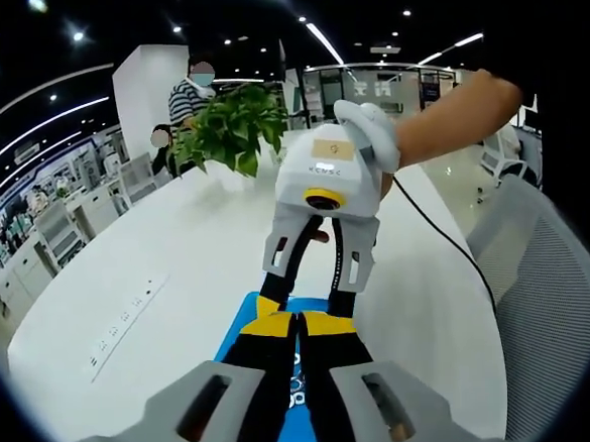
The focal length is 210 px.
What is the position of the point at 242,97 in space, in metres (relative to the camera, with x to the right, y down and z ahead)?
(-0.163, -0.381, 0.566)

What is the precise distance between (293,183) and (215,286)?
287 millimetres

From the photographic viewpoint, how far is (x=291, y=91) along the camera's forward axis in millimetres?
1688

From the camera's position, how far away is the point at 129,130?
2366 mm

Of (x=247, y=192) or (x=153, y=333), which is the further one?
(x=247, y=192)

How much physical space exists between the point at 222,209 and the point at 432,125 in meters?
0.552

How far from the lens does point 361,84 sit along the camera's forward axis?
16.424 feet

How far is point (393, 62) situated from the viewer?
428.0 cm

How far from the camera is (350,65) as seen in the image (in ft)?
15.552

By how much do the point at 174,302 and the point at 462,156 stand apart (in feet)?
15.286

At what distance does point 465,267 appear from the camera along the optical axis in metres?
0.270

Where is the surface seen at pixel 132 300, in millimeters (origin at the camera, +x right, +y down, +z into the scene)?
(-326, 161, 315)

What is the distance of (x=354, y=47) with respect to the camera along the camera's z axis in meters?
4.009

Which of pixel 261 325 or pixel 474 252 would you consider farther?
pixel 474 252

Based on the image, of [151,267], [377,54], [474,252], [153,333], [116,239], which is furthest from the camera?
[377,54]

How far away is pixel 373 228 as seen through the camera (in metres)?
0.167

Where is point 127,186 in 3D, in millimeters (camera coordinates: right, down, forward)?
(-1867, -375, 1815)

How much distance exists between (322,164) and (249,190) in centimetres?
59.6

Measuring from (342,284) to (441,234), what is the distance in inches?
12.50

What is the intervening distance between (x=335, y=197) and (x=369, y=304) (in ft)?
0.690

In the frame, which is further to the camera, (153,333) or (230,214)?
(230,214)

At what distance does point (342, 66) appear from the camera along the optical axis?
4825mm

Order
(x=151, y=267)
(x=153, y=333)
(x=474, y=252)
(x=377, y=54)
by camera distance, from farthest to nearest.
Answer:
(x=377, y=54) > (x=151, y=267) > (x=474, y=252) > (x=153, y=333)
